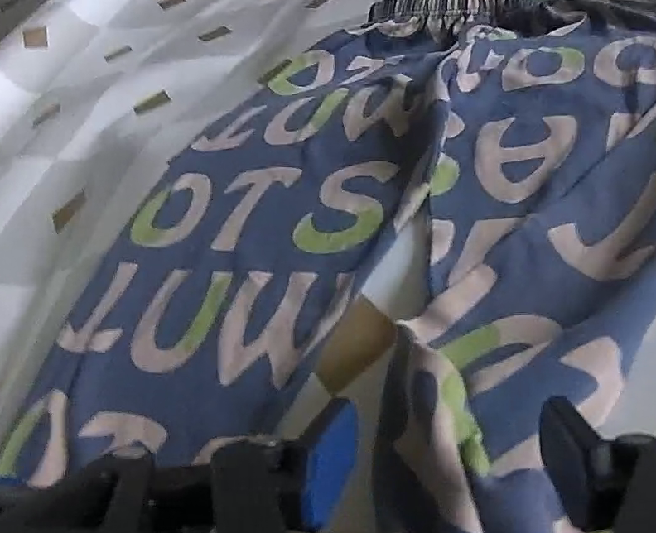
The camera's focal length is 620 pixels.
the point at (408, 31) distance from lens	53.2cm
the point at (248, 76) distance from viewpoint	64.6cm
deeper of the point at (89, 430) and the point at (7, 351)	the point at (7, 351)
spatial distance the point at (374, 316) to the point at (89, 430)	16.5cm
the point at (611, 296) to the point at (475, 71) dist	21.5cm
